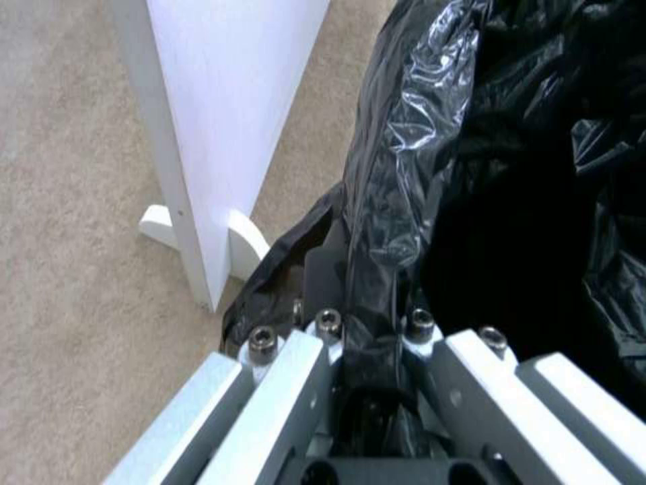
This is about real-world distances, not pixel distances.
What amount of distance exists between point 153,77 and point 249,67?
0.587 feet

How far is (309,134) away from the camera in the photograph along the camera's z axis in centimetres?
66.3

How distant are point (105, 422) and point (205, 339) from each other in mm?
139

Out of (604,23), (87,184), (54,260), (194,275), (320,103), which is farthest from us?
(320,103)

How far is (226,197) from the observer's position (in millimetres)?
396

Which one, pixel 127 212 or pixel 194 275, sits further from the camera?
pixel 127 212

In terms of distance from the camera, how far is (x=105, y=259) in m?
0.490

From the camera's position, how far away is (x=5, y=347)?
42.0 cm

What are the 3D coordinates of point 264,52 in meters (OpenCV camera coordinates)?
(-0.076, -0.176, 0.408)

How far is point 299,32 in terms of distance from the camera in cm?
59.2

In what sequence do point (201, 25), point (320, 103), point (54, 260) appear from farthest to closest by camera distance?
point (320, 103), point (54, 260), point (201, 25)

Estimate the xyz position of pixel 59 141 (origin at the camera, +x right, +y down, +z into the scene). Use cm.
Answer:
(-45.7, -12.9, 55.7)

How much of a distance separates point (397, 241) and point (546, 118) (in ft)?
0.440

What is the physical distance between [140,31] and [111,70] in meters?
0.579

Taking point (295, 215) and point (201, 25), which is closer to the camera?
point (201, 25)

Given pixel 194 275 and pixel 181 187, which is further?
pixel 194 275

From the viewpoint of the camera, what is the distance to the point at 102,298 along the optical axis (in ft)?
1.531

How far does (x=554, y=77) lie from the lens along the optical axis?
169 millimetres

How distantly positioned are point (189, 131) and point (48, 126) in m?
0.489

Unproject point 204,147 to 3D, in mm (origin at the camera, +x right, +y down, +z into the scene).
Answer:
(-109, -64, 298)

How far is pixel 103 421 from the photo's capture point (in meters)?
0.408

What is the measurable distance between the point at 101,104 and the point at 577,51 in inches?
27.85

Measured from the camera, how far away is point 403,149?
0.351 feet
